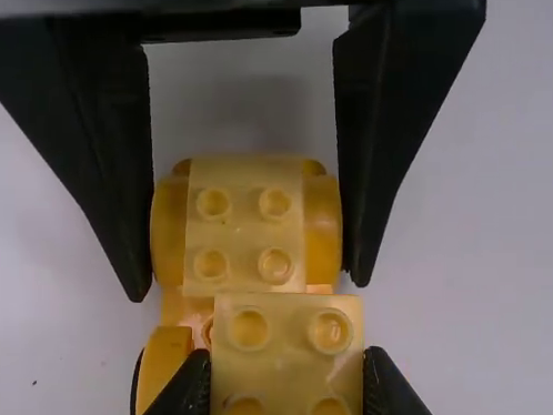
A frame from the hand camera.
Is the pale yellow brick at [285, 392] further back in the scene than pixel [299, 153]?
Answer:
no
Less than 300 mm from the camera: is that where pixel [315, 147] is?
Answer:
yes
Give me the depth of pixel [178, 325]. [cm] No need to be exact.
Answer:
Estimated at 12 cm.
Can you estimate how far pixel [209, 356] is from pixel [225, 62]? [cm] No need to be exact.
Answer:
Estimated: 13 cm.
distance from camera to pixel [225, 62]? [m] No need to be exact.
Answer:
0.18 m or so.
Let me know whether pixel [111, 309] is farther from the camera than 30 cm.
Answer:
no
